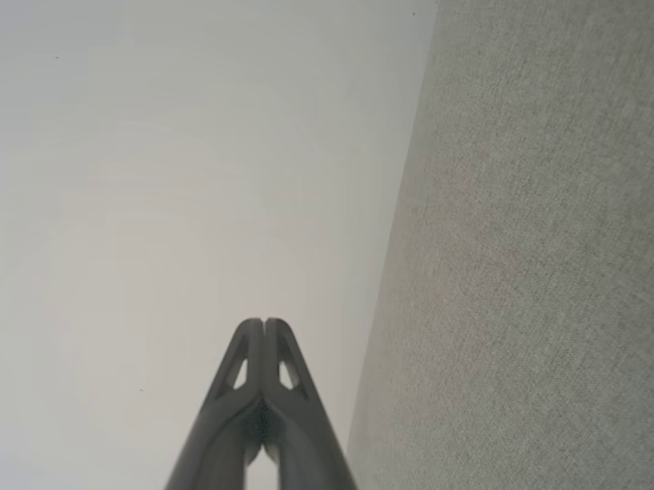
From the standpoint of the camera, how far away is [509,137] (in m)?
0.229

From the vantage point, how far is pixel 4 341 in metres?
0.500

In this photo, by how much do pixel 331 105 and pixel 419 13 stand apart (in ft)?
0.423

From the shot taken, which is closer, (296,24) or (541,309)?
(541,309)

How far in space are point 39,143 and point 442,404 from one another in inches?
17.94

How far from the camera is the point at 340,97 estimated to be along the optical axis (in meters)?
0.492

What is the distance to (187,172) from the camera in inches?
19.06

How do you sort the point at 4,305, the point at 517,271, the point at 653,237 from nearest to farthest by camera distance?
the point at 653,237 < the point at 517,271 < the point at 4,305

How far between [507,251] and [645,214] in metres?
0.075

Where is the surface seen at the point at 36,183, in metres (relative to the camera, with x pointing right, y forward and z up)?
(-0.320, 0.444, 0.069)

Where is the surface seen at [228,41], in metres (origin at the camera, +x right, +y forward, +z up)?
(-0.102, 0.446, 0.210)

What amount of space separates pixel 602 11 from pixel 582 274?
0.313 ft

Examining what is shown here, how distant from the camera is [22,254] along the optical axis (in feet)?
1.534

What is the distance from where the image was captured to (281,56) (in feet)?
1.522

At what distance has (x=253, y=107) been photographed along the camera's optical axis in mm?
475

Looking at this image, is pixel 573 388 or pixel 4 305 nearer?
pixel 573 388

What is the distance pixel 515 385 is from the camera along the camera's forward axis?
0.217 metres

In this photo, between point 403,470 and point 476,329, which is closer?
point 476,329

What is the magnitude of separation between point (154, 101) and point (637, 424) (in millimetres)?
460

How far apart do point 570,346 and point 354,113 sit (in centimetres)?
37.4

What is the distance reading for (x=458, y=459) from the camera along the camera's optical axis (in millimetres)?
265

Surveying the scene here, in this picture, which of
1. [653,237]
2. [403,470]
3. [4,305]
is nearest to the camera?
[653,237]

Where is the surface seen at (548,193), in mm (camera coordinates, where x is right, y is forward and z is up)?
(91, 200, 21)
